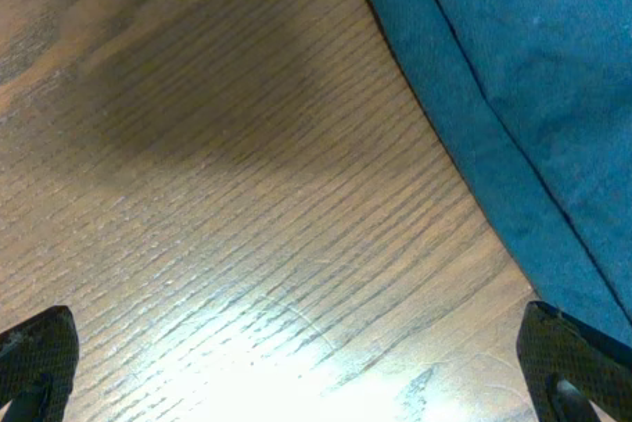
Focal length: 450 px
Does pointing the jaws straight at the fabric at (564, 31) require an upward or a downward shift in the gripper camera image? Tell me briefly.
Answer: Looks like up.
What left-right shift would put the TCP in line with the fabric at (564, 31)? Tell me briefly.
Answer: About 10.9 centimetres to the right, I think.
Robot, how far forward along the gripper's axis is the fabric at (564, 31) from your fingertips? Tell me briefly.
Answer: Approx. 11.8 centimetres.
